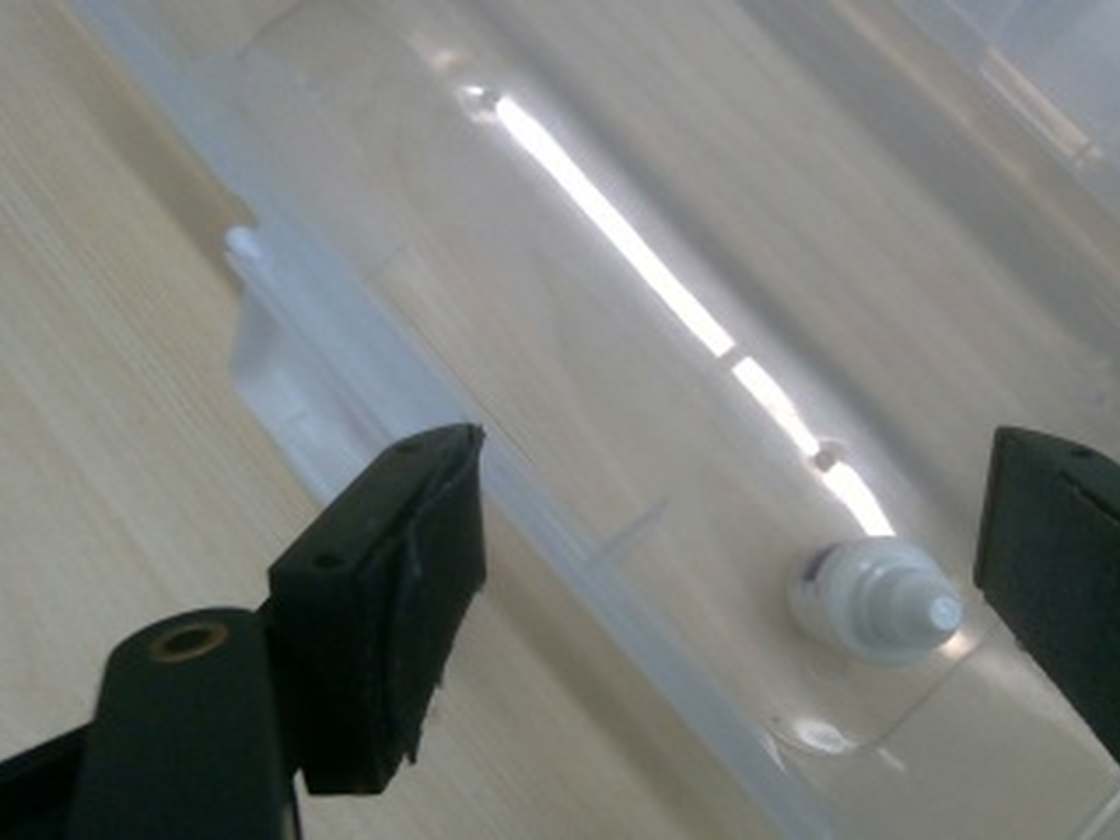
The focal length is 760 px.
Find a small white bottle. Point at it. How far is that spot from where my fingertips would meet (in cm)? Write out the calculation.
Where the fingertips would meet: at (720, 464), depth ≈ 11.2 cm
Small white bottle: at (876, 603), depth ≈ 18.0 cm
Forward = object depth - fingertip depth = 18.0 - 11.2 = 6.8 cm
Right of the fingertips ≈ 4.2 cm
Down from the fingertips ≈ 3.7 cm
Total distance = √(forward² + right² + down²) = √(6.8² + 4.2² + 3.7²) = 8.8 cm
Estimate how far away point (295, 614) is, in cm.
6.7
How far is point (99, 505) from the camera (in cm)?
22.9
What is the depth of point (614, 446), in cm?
23.8
